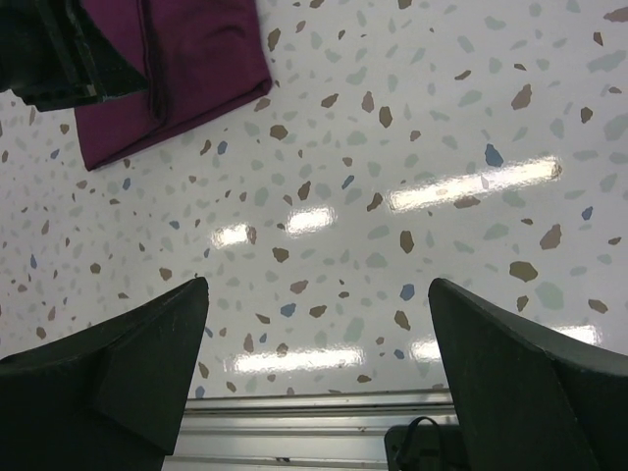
what depth is the cloth at pixel (194, 48) at
Answer in centimetres. Round it. Write numbers in words.
=> forty-two centimetres
Sideways adjustment for the cloth at pixel (194, 48)? Answer in centimetres. Round it. Write numbers in words.
=> left by fourteen centimetres
